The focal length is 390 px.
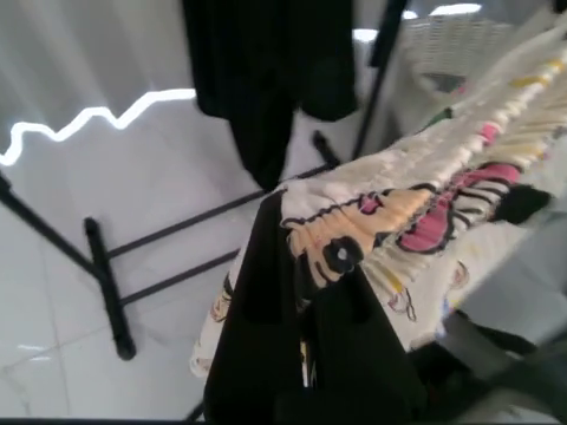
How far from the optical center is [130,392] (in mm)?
835

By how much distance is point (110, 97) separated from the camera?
1.06 metres

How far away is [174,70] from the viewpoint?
109.6 cm

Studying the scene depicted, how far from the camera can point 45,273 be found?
0.93 meters

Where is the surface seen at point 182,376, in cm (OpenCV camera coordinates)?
(-23.1, 37.6, 85.9)

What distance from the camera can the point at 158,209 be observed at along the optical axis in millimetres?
1046

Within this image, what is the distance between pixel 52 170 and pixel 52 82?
0.838 feet

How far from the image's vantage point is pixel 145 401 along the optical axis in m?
0.83

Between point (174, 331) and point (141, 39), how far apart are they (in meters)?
0.75

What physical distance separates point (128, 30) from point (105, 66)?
0.12 metres

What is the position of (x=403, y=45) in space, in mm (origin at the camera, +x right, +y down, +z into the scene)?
(241, -336, 789)

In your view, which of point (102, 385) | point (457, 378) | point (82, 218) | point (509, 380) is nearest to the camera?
point (509, 380)

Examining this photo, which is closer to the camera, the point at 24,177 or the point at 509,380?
the point at 509,380

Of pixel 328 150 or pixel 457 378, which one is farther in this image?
pixel 328 150

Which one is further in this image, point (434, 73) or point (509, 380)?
point (434, 73)

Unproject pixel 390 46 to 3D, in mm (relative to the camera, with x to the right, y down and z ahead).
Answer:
(191, -298, 702)

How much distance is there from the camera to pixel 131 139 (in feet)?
3.75

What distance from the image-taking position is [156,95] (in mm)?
1139

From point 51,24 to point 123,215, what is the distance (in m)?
0.49

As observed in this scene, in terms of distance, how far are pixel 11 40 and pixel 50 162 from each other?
1.161ft

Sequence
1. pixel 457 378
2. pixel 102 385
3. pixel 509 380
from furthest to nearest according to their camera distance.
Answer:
pixel 102 385, pixel 457 378, pixel 509 380

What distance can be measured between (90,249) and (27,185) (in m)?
0.29

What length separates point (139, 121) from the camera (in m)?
1.16
